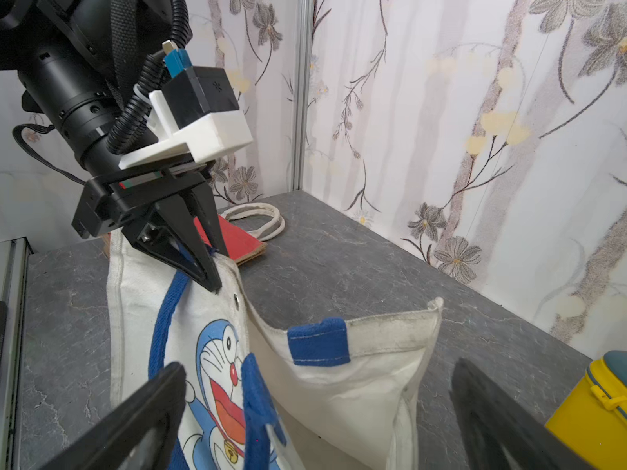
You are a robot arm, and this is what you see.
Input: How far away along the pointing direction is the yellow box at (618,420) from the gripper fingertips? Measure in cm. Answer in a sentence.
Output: Looking down the gripper's axis, the fingertips are behind the yellow box at (618,420) by 8.4 centimeters.
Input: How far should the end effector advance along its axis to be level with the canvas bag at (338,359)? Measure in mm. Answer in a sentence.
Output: The axial distance from the jaws to the canvas bag at (338,359) is 69 millimeters.
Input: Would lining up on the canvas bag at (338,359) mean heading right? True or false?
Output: True.
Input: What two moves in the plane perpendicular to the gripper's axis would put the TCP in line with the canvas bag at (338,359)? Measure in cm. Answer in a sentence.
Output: In the tool frame, pointing the fingers straight at the canvas bag at (338,359) calls for a shift of 1.6 centimeters to the right and 7.6 centimeters down.
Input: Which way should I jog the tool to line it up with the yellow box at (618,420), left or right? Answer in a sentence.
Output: To center on the yellow box at (618,420), the arm must translate right.
